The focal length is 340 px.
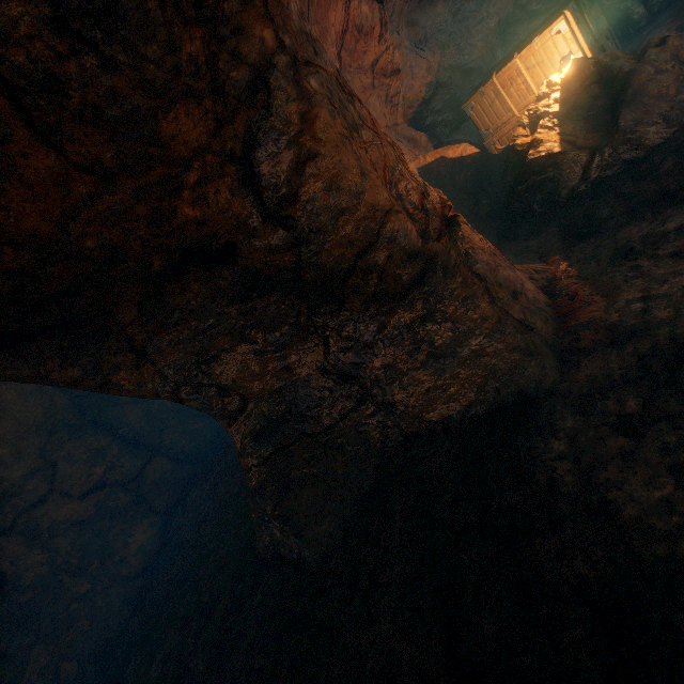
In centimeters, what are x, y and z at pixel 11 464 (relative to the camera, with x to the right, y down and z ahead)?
(-648, 240, 670)

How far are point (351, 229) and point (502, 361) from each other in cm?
173

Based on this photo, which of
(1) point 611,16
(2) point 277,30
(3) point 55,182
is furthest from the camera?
(1) point 611,16

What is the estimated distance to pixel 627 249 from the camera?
3387mm

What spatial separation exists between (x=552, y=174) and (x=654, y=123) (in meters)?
1.16

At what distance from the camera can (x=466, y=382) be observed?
3131 millimetres

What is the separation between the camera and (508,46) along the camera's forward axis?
31.1 feet

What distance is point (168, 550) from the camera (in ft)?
22.2

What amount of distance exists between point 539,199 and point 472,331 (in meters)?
3.64

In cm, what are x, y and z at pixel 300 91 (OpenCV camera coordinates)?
(-29, -176, 241)

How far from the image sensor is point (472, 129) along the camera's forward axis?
9.24 metres

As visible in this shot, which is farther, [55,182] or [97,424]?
[97,424]

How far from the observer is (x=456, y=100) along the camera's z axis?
8.91 meters

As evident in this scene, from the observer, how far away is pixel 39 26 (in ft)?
5.32

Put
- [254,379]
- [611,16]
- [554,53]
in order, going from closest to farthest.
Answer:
[254,379], [554,53], [611,16]

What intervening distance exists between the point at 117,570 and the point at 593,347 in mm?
8609

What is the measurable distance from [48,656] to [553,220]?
10036 mm

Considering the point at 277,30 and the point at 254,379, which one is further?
the point at 254,379

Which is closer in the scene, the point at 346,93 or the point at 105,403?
the point at 346,93

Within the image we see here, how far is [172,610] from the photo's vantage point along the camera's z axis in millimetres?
4863

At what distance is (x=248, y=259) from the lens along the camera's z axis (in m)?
2.81

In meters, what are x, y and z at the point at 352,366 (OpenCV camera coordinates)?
(0.11, 0.26, 3.63)

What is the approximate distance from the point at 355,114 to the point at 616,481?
320 centimetres
